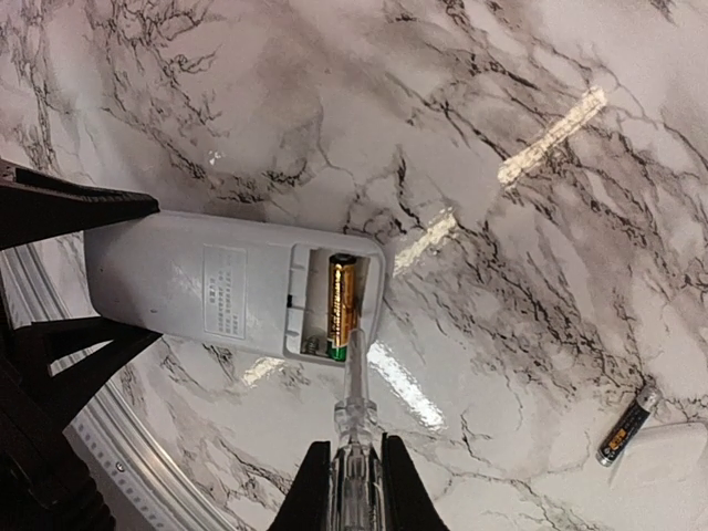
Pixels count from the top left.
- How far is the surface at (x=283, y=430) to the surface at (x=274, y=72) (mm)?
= 178
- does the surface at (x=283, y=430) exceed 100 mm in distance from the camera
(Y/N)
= Y
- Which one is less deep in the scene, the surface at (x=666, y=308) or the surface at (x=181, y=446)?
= surface at (x=666, y=308)
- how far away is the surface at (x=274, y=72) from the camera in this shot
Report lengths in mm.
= 151
